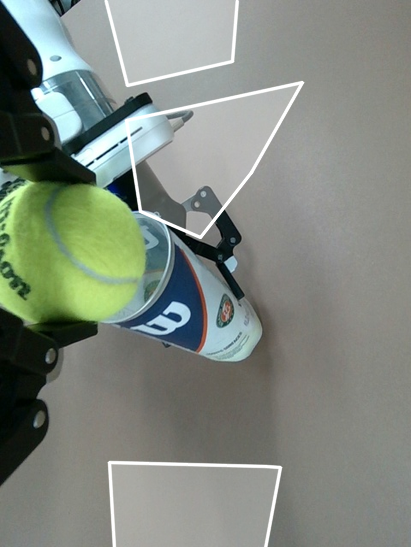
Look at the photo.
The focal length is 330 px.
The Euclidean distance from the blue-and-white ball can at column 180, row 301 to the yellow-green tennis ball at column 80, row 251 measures 10.0 cm.
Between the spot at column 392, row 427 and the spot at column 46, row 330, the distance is 30.3 cm.
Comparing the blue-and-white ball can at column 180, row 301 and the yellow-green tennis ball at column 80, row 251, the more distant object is the blue-and-white ball can.
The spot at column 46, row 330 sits 12.0 cm from the camera.
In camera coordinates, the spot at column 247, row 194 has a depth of 45.9 cm.
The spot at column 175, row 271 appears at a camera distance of 20.5 cm.
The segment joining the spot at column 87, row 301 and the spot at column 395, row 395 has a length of 29.3 cm.
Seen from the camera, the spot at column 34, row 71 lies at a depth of 10.3 cm.
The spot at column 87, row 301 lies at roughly 13.0 cm from the camera.
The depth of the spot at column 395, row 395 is 29.7 cm.
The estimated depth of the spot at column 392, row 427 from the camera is 29.0 cm.
